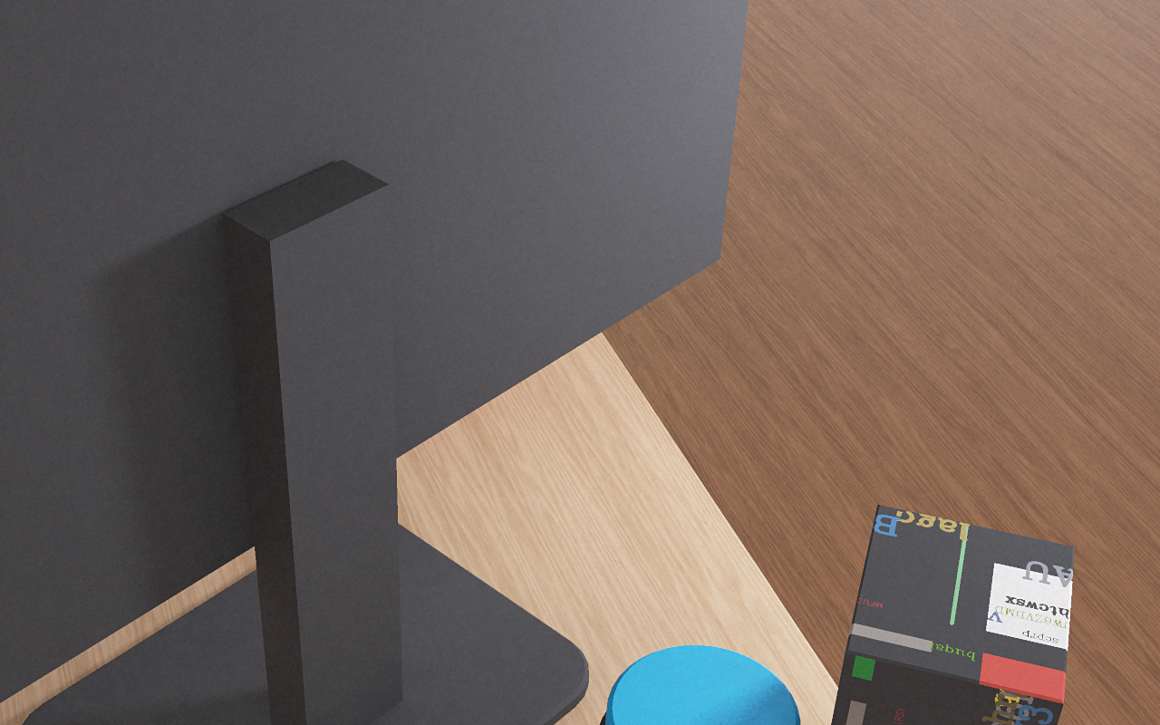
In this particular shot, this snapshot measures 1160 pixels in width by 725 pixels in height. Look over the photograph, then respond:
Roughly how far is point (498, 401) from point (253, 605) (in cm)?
21.1

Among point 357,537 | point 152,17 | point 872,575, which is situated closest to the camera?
point 152,17

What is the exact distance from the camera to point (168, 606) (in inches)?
32.27

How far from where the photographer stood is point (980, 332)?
8.429ft

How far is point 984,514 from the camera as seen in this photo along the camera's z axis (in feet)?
7.306

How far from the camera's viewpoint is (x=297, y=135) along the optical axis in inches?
23.52

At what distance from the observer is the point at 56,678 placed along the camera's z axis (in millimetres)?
779

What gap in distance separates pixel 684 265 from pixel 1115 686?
135.3 centimetres

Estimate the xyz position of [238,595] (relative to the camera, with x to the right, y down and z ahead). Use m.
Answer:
(-0.165, 0.113, 0.814)

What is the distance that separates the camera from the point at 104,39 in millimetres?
517

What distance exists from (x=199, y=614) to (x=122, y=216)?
303mm

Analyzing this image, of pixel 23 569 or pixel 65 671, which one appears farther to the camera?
pixel 65 671

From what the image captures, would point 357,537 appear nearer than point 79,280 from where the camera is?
No

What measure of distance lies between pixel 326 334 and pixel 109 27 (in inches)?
5.70

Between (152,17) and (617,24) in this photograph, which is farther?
(617,24)

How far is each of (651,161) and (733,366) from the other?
170.4 cm

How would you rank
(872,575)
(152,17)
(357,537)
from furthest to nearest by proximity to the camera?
(357,537) → (872,575) → (152,17)

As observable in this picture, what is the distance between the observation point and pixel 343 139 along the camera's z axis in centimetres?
61.6

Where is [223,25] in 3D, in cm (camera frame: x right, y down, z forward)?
(-11.6, -11.0, 55.0)

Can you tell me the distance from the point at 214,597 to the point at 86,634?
0.613 feet

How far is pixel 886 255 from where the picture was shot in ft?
8.973

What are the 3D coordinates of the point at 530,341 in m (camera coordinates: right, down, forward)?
(-0.022, -0.010, 0.766)

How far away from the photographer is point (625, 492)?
2.964 feet
